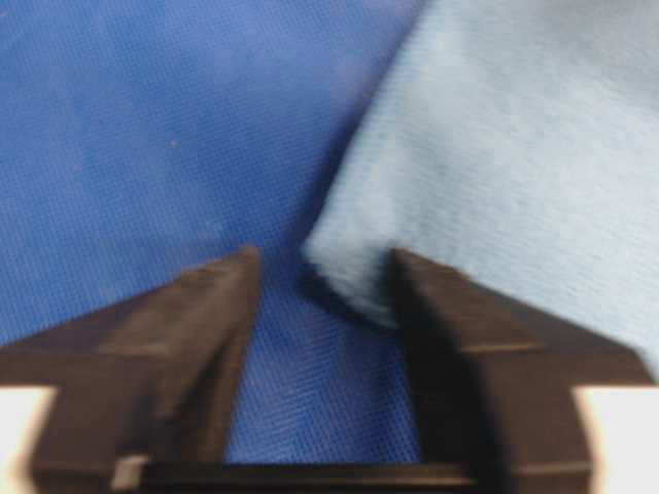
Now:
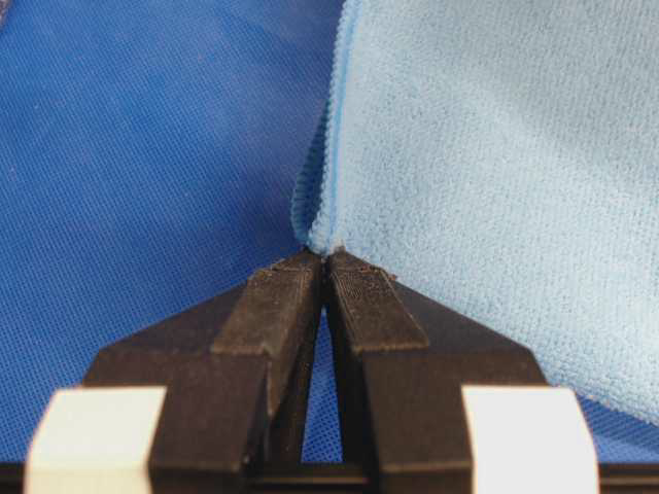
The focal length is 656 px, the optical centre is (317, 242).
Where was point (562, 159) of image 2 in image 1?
out of view
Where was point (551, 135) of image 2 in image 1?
out of view
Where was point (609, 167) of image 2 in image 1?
out of view
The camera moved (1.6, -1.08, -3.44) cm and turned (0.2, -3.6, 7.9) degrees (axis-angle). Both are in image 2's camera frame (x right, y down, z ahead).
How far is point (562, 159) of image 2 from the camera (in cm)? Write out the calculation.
Same point in image 1: out of view, so can't triangulate
Depth ≈ 17.2 cm
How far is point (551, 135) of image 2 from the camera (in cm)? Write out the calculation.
Same point in image 1: out of view, so can't triangulate
Depth ≈ 17.3 cm
